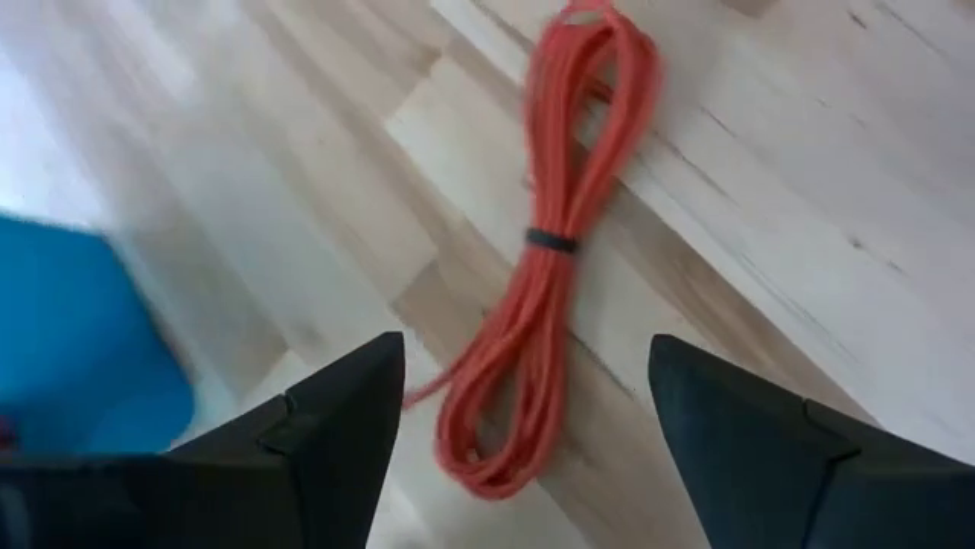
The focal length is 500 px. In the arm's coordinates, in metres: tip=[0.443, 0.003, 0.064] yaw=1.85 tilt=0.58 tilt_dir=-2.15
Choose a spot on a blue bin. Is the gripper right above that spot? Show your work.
Blue bin: pixel (96, 395)
Going straight down, the gripper lands at: (592, 350)
Error right in the image ≈ -0.171 m
Error up in the image ≈ -0.017 m
Image right, in the arm's axes = (cos(yaw), sin(yaw)) = (cos(1.85), sin(1.85)) = (-0.276, 0.961)
Image up, in the arm's axes = (-sin(yaw), cos(yaw)) = (-0.961, -0.276)
Move = error right * image right + error up * image up = -0.171 * (-0.276, 0.961) + (-0.017) * (-0.961, -0.276) = (0.064, -0.160) m
Goal = tip + move = (0.443, 0.003) + (0.064, -0.160) = (0.507, -0.157) m
Length of the move = sqrt(0.064^2 + (-0.160)^2) = 0.172 m
Lined up (within 0.02 m)? 0.172 >= 0.02, so no
